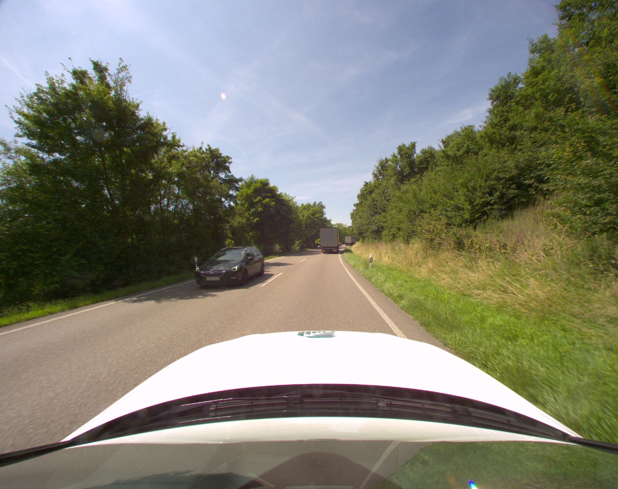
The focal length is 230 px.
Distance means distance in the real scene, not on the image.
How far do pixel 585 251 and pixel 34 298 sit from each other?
14.7m

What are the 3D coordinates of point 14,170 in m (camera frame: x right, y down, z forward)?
(-10.60, -2.56, 8.21)

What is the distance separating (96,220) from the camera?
9461 millimetres

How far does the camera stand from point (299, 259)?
23.9m

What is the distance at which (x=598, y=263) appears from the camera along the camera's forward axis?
480 centimetres

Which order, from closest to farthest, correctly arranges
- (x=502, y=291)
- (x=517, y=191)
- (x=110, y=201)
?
(x=502, y=291) → (x=110, y=201) → (x=517, y=191)

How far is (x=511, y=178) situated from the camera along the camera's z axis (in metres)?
11.0

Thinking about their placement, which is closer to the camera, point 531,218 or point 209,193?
point 531,218

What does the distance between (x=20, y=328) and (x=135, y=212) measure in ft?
25.4

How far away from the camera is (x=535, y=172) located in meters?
10.6

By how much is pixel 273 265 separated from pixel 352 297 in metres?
11.6

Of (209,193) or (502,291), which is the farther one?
(209,193)

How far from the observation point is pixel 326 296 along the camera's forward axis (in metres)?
6.80

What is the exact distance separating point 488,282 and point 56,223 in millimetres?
13374

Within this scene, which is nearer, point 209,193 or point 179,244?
point 179,244

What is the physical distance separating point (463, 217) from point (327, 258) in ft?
47.7

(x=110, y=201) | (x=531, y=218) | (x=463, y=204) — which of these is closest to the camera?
(x=531, y=218)

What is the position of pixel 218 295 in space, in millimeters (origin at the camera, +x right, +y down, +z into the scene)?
(-2923, 1604, 7134)

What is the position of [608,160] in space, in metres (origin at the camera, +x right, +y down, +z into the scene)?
(6.42, -1.78, 5.03)

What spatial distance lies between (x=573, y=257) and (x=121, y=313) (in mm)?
10413

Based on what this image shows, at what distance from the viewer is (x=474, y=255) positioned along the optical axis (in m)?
8.84

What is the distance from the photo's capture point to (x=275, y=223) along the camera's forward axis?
3378cm

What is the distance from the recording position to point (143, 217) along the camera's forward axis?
37.5 ft
